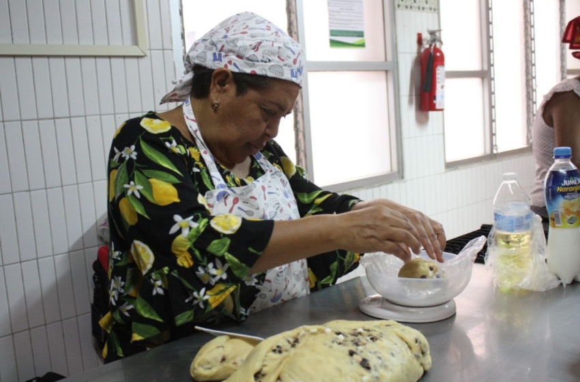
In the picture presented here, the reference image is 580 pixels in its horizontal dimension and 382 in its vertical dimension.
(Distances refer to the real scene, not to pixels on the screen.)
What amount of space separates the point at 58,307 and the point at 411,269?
1660 mm

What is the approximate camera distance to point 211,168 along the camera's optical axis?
132 centimetres

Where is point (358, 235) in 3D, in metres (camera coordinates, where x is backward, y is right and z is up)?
(-1.17, 0.15, -0.10)

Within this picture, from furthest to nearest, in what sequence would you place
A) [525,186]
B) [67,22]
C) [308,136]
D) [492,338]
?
[525,186] → [308,136] → [67,22] → [492,338]

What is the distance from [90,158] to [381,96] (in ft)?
6.86

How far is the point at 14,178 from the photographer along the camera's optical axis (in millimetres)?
2133

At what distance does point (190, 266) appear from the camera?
111 cm

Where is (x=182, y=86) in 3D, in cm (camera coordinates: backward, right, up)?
(-141, -29, 28)

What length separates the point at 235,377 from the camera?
0.89 metres

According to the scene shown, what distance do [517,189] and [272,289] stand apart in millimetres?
801

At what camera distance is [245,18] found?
52.5 inches

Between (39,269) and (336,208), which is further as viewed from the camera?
(39,269)

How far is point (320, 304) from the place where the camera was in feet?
4.47

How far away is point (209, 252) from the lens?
110 cm

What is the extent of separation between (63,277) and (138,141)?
1.34 m

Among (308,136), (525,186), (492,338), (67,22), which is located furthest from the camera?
(525,186)

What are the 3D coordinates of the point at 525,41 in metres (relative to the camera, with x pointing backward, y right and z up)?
(-4.76, 2.12, 1.35)

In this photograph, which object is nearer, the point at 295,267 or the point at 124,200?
the point at 124,200

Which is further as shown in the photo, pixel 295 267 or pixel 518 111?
pixel 518 111

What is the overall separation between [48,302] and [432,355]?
5.85 feet

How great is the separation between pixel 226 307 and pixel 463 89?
3566 millimetres

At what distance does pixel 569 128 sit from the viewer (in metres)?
2.33

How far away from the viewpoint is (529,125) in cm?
486
